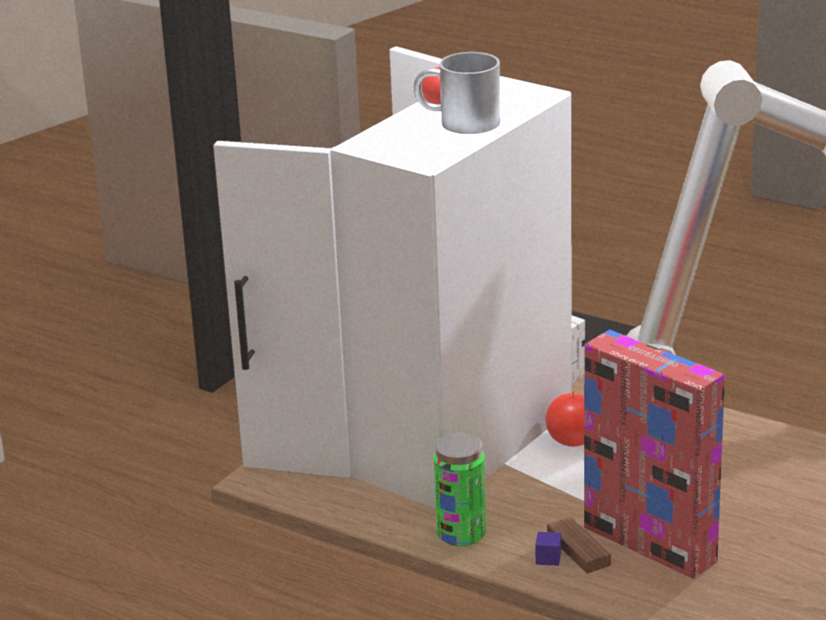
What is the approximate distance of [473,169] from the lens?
2589 mm

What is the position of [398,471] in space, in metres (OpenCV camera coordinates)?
(-0.021, 0.226, 2.774)

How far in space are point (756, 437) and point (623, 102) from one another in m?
3.74

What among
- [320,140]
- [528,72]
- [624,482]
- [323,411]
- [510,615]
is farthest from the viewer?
[528,72]

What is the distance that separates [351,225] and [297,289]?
0.13 metres

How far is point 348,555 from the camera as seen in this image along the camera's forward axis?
4.29 metres

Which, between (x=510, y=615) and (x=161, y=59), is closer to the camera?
(x=510, y=615)

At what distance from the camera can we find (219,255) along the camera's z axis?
482.0cm

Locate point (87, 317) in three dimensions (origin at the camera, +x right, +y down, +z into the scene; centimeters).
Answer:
(-87.3, 2.1, 531.9)

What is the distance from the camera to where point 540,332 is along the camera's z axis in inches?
111.90

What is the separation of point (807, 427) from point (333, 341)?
2.22 meters

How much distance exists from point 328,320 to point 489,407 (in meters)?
0.26

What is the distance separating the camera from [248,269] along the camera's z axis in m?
2.71

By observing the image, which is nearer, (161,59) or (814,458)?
(814,458)

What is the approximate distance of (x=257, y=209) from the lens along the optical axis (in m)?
2.66

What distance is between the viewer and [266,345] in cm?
276.0

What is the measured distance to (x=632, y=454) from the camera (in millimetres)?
2583
